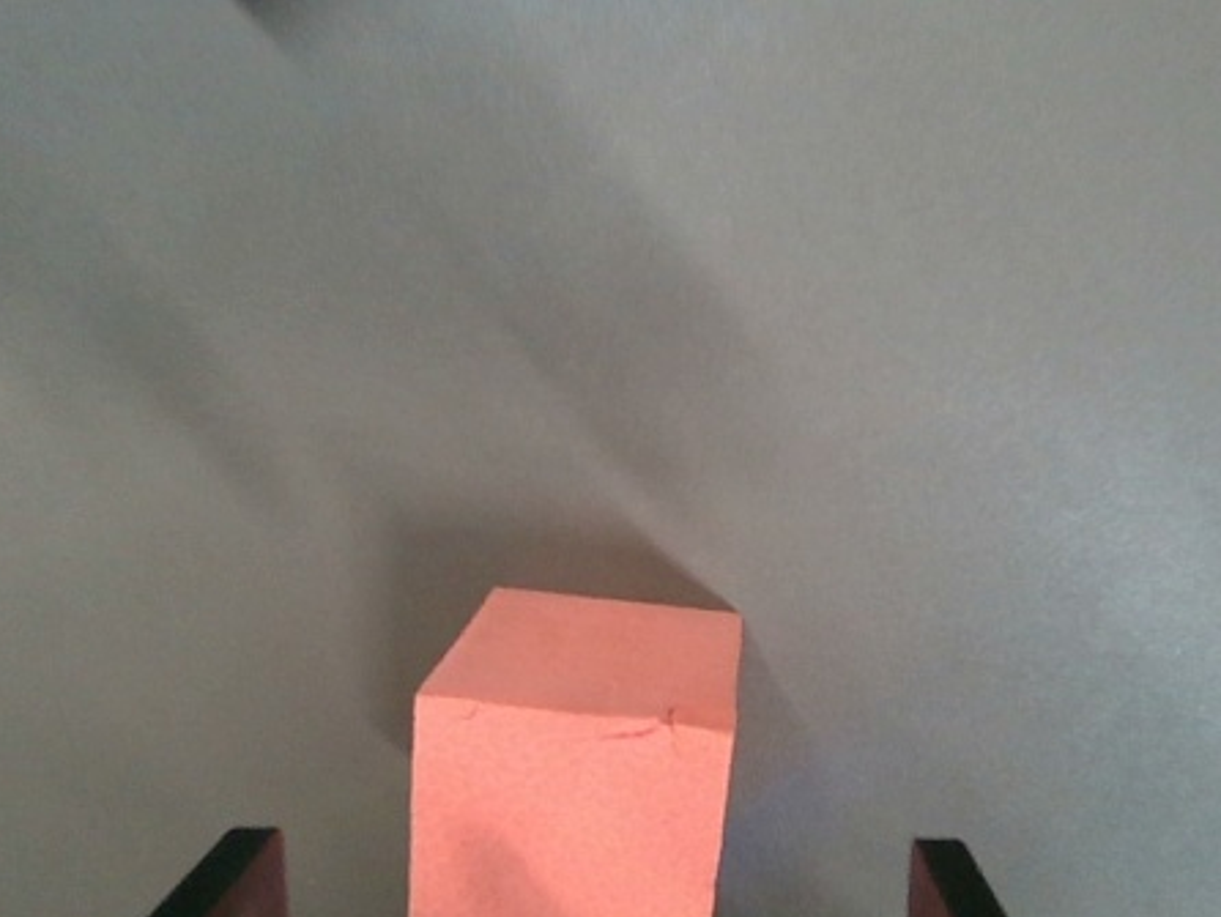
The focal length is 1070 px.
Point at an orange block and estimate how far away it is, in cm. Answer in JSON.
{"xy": [576, 724], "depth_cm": 19.3}
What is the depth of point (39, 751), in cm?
27.5
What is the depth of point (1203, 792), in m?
0.253
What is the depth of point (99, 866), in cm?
28.2
